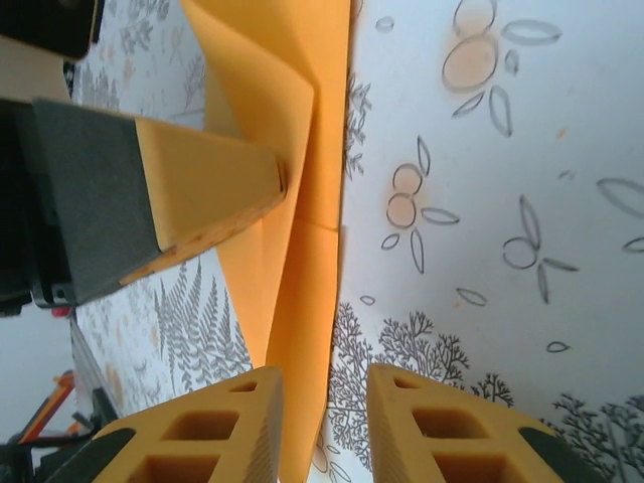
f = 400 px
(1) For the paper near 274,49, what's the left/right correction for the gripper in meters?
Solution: left by 0.016
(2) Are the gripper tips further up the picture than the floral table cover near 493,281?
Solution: no
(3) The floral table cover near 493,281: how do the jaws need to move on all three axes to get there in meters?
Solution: right by 0.036, up by 0.026, forward by 0.004
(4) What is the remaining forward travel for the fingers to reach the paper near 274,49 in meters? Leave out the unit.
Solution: 0.072
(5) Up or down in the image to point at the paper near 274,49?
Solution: up
